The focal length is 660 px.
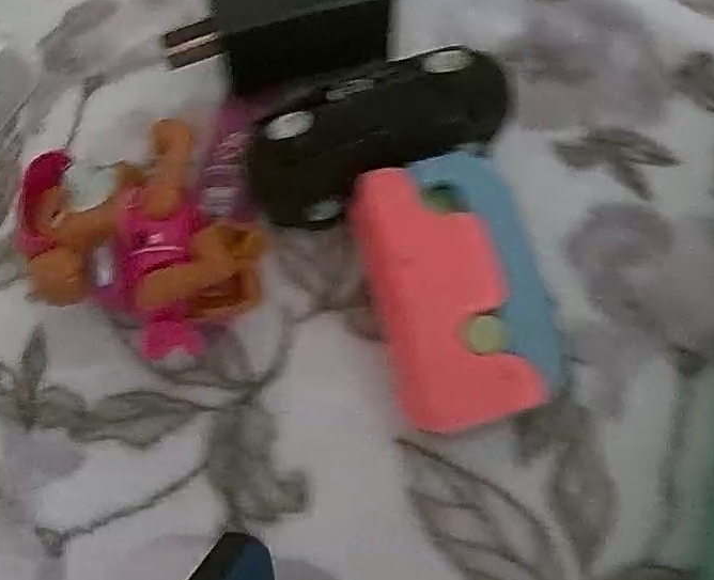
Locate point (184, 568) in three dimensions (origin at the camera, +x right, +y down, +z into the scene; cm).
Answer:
(-5.0, 7.1, 16.1)

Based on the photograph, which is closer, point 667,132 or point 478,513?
point 478,513

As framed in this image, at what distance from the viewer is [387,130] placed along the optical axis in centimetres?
16.5

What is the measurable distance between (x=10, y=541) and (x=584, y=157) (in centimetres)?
20.5

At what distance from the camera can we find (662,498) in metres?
0.149

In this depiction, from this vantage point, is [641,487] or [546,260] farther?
[546,260]

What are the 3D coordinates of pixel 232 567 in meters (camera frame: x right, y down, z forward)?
(-0.021, 0.042, 0.096)

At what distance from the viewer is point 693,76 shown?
0.590ft

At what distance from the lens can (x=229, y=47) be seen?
168 mm

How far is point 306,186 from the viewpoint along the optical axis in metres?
0.170

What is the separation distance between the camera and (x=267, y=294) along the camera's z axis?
0.180m

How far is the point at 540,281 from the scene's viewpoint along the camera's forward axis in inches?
6.21

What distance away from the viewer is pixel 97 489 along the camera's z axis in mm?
170

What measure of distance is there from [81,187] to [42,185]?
17 millimetres

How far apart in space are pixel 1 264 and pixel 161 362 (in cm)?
7.3

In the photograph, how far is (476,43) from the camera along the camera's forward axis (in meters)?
0.195

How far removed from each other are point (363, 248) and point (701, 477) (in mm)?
106

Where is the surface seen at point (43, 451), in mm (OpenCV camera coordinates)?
(-95, 43, 175)

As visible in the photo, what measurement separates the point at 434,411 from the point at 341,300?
0.045 meters

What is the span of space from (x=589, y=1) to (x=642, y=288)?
0.096 metres
